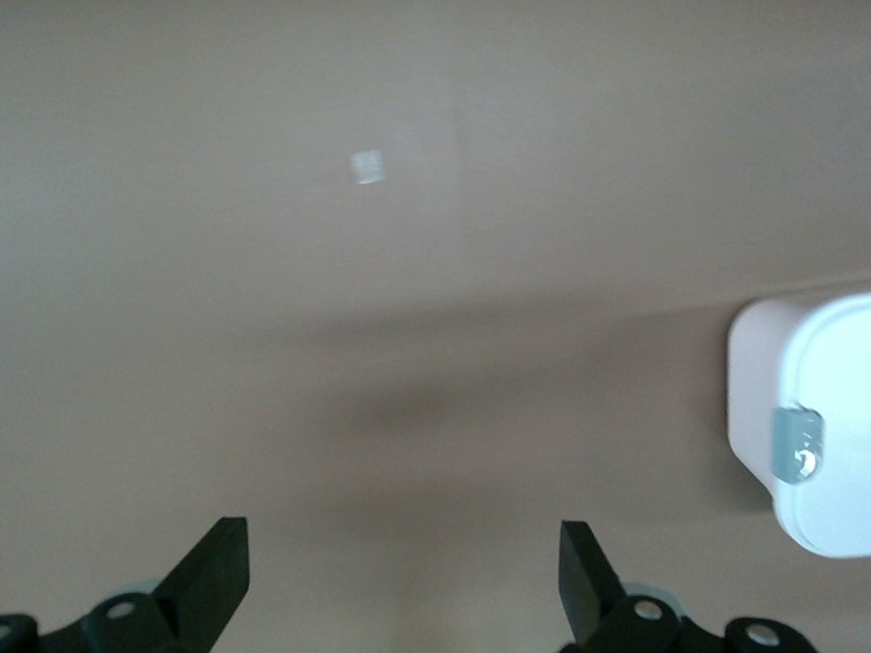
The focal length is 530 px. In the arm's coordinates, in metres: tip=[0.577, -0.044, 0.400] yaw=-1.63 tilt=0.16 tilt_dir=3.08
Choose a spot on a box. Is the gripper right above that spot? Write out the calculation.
Box: pixel (810, 423)
Spot straight below the gripper: (429, 299)
Offset right in the picture ≈ 0.311 m
Offset up in the picture ≈ -0.083 m
Picture right, in the arm's axes = (cos(yaw), sin(yaw)) = (cos(-1.63), sin(-1.63)) = (-0.059, -0.998)
Picture up, in the arm's axes = (-sin(yaw), cos(yaw)) = (0.998, -0.059)
Move = offset right * picture right + offset up * picture up = 0.311 * (-0.059, -0.998) + (-0.083) * (0.998, -0.059) = (-0.101, -0.305) m
Target = tip + move = (0.577, -0.044) + (-0.101, -0.305) = (0.476, -0.349) m
Length of the move = sqrt((-0.101)^2 + (-0.305)^2) = 0.321 m
Lined up (within 0.02 m)? 0.321 >= 0.02, so no
